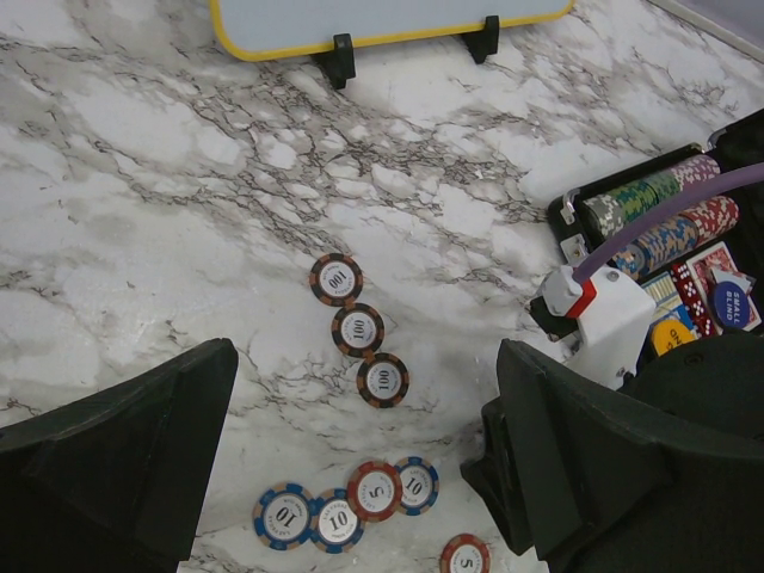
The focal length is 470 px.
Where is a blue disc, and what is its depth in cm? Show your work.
Pixel: (282, 513)
Edge pixels: (253, 512), (312, 520)
Span in pixels = sqrt((312 - 253)**2 + (520 - 512)**2) = 60 px
True span ~ 3.8 cm
Depth = focal length * true span / span in pixels = 470 * 3.8 / 60 = 29.8 cm
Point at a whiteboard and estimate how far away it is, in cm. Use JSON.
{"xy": [258, 30], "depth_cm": 32.3}
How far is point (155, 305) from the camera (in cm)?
30.0
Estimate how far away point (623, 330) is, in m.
0.232
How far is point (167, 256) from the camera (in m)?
0.309
